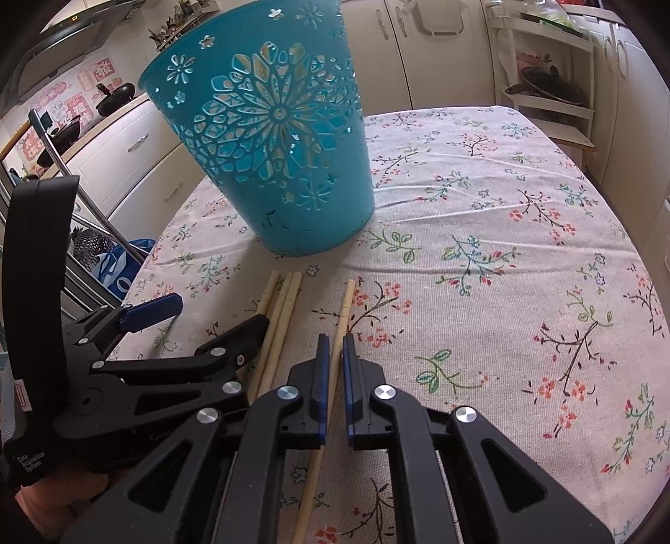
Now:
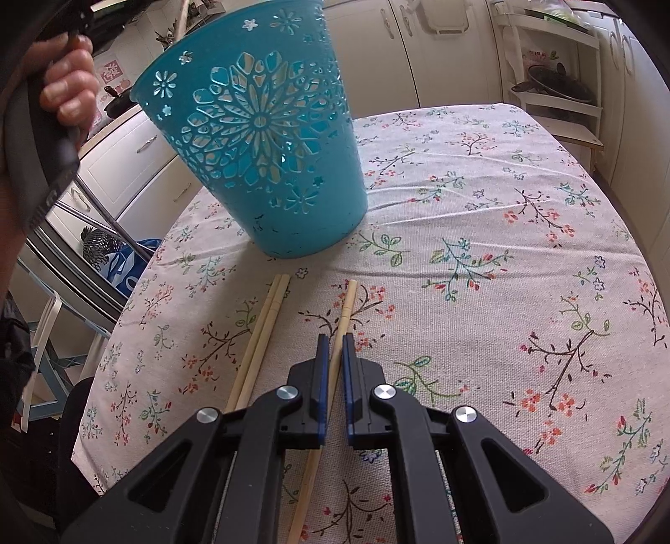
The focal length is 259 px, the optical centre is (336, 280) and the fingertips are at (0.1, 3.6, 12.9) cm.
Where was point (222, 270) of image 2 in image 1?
[225, 269]
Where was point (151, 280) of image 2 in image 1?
[147, 280]
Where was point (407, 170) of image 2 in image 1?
[412, 169]
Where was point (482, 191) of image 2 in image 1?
[486, 190]
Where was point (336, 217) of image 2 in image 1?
[347, 214]
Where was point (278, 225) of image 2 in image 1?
[289, 221]
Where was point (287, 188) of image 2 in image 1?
[301, 183]
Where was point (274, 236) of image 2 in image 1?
[284, 233]
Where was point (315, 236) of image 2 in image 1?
[326, 233]
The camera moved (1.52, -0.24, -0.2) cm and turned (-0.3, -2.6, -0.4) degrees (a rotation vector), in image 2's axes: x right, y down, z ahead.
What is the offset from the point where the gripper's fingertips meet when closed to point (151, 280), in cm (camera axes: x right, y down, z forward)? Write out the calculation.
Match in image 1: (147, 280)
Lens distortion: too large to triangulate
Estimated depth ≈ 24.7 cm
Right of the camera ≈ -21.8 cm
Down from the camera ≈ 0.0 cm
From the fingertips = (right, down, depth) - fingertips = (-21.8, 0.0, 24.7) - (0.1, 3.6, 12.9) = (-21.9, -3.6, 11.8) cm
Between the fingers? no
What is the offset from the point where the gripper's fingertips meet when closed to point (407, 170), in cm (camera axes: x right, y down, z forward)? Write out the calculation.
Match in image 1: (412, 169)
Lens distortion: large, but it mostly cancels out here
Corrected for the turn = (412, 169) rotated by (0.3, 2.6, 0.4) degrees = (426, 166)
Disparity in x = 426 - 407 = 19 px
Pixels from centre = 426 - 336 = 90 px
Depth = (focal length × move right - pixels from centre × move ahead) / disparity = (259 × 1.52 - 90 × (-0.2)) / 19 = (393.68 - (-18)) / 19 = 411.68 / 19 = 21.7 cm
Right of the camera ≈ 6.6 cm
Down from the camera ≈ -10.2 cm
From the fingertips = (right, down, depth) - fingertips = (6.6, -10.2, 21.7) - (0.1, 3.6, 12.9) = (6.5, -13.8, 8.8) cm
Between the fingers? no
